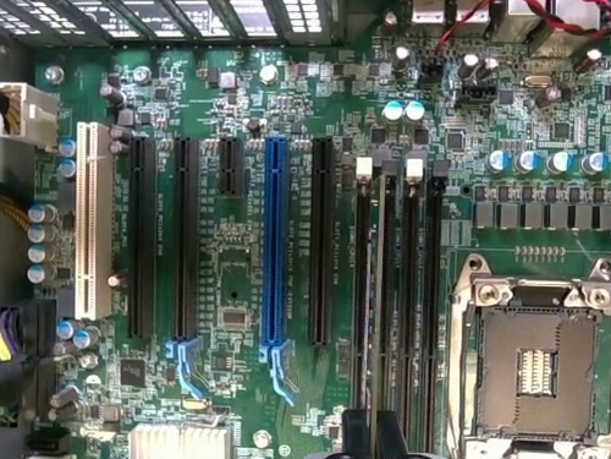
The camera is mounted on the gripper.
Compute the depth of the spot at pixel 587,154 in camera coordinates.
A: 352 mm
B: 200 mm
-> B
So how far away from us is the spot at pixel 16,78 in this picture?
A: 499 mm
B: 104 mm
C: 227 mm
D: 47 mm
-> C
Work out how far the spot at pixel 65,440 is from the camera's viewpoint.
A: 321 mm
B: 226 mm
-> B
Tell me the distance from the viewpoint to the spot at pixel 6,262.
A: 446 mm
B: 221 mm
C: 110 mm
-> B
Find the real distance, not the image one, between the spot at pixel 55,393 and the spot at pixel 82,414. Measure in millimetres.
-> 16 mm
